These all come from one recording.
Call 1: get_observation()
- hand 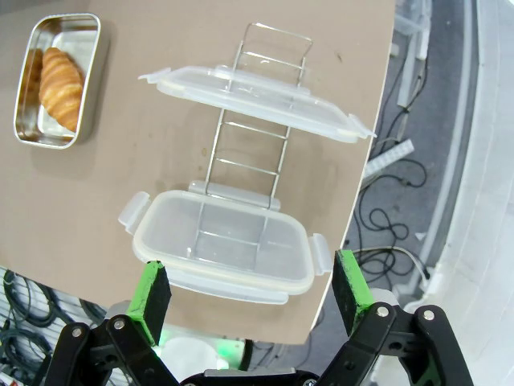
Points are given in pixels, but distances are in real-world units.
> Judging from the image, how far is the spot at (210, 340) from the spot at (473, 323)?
119.2 cm
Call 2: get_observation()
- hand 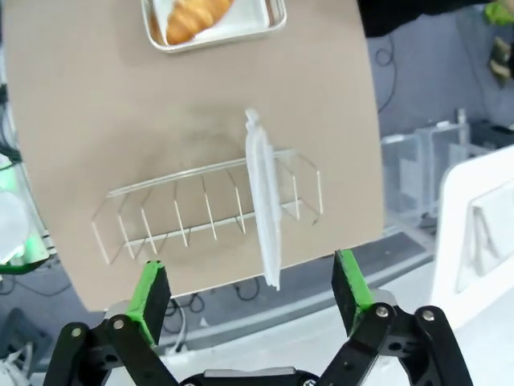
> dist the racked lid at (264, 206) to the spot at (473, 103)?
202.8 cm
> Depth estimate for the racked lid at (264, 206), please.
30.0 cm
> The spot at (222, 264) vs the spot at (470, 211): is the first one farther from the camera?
No
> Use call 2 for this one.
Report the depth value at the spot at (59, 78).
34.3 cm
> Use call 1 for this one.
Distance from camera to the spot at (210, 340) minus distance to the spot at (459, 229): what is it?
-65.9 cm
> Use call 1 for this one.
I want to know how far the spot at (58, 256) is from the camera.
40.6 cm
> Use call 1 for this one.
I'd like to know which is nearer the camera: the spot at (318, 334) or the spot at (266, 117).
The spot at (266, 117)
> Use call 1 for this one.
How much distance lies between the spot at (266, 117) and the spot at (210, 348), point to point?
56.5 cm
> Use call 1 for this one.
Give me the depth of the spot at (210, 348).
59.9 cm
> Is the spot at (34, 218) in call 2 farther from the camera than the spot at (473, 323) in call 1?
No
